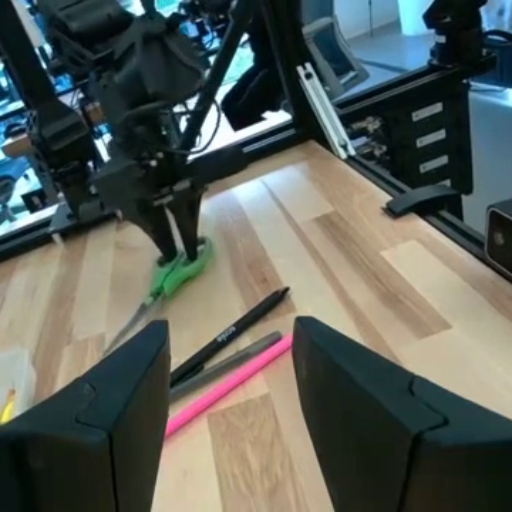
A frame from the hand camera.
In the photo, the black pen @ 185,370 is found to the left of the gripper.
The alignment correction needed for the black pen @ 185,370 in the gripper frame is 18 mm left and 148 mm down.
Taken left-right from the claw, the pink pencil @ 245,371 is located 27 mm right.
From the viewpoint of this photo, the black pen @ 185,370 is 361 mm away.
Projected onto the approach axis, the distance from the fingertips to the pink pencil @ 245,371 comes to 195 mm.
